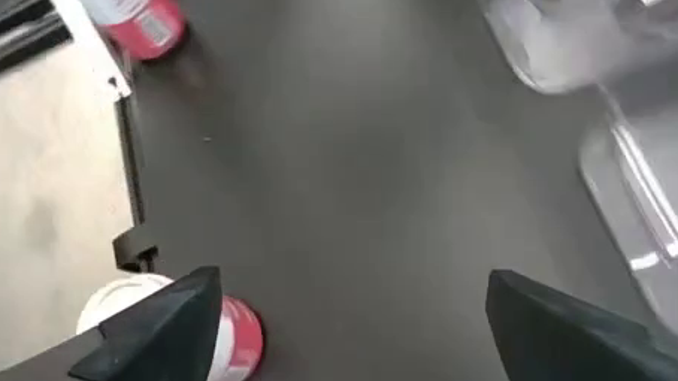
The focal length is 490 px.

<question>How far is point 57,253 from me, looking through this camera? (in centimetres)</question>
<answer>131.6</answer>
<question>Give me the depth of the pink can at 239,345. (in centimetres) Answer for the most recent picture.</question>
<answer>29.7</answer>
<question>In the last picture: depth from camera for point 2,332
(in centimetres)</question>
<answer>126.4</answer>
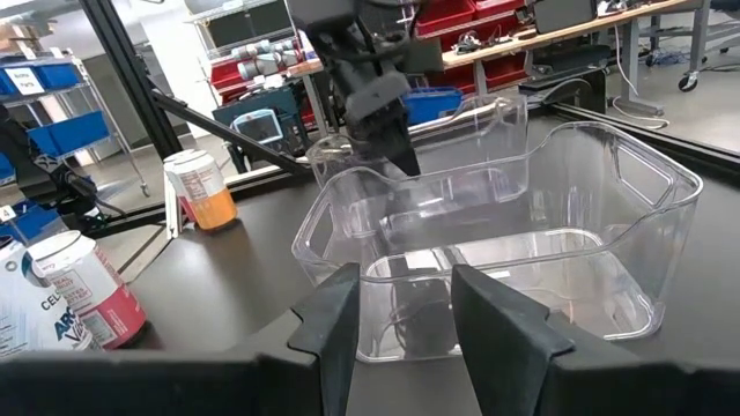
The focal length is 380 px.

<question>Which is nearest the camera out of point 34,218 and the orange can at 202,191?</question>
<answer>orange can at 202,191</answer>
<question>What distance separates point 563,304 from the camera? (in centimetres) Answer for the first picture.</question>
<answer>8.7</answer>
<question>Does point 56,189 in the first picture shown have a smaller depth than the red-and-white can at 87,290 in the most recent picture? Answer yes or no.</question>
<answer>No.</answer>
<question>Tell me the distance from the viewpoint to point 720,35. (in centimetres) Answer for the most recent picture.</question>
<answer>306.1</answer>
